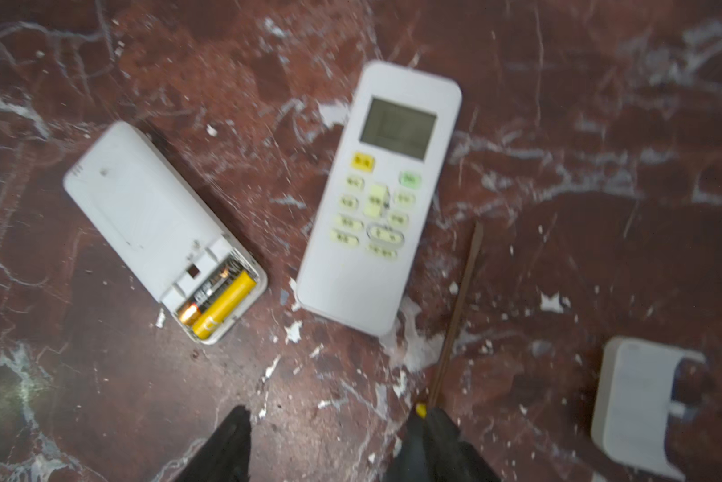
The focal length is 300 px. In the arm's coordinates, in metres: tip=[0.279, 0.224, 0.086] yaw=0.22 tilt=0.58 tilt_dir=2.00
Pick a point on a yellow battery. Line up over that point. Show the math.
Yellow battery: at (241, 287)
Spot straight below the gripper: (347, 357)
Offset right in the picture ≈ -0.058 m
Offset up in the picture ≈ 0.038 m
Picture right, in the arm's axes = (cos(yaw), sin(yaw)) = (cos(0.22), sin(0.22)) = (0.976, 0.218)
Picture up, in the arm's axes = (-sin(yaw), cos(yaw)) = (-0.218, 0.976)
Move = offset right × picture right + offset up × picture up = -0.058 × (0.976, 0.218) + 0.038 × (-0.218, 0.976) = (-0.065, 0.024) m
New position = tip + move = (0.279, 0.224) + (-0.065, 0.024) = (0.214, 0.248) m
Distance to move = √((-0.065)² + 0.024²) = 0.069 m
Lined up before moving (within 0.02 m)? 0.069 ≥ 0.02, so no
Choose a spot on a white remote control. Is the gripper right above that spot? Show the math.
White remote control: at (395, 137)
Spot straight below the gripper: (347, 357)
Offset right in the picture ≈ 0.028 m
Offset up in the picture ≈ 0.112 m
Picture right, in the arm's axes = (cos(yaw), sin(yaw)) = (cos(0.22), sin(0.22)) = (0.976, 0.218)
Picture up, in the arm's axes = (-sin(yaw), cos(yaw)) = (-0.218, 0.976)
Move = offset right × picture right + offset up × picture up = 0.028 × (0.976, 0.218) + 0.112 × (-0.218, 0.976) = (0.003, 0.115) m
New position = tip + move = (0.279, 0.224) + (0.003, 0.115) = (0.282, 0.339) m
Distance to move = √(0.003² + 0.115²) = 0.115 m
Lined up (within 0.02 m)? 0.115 ≥ 0.02, so no
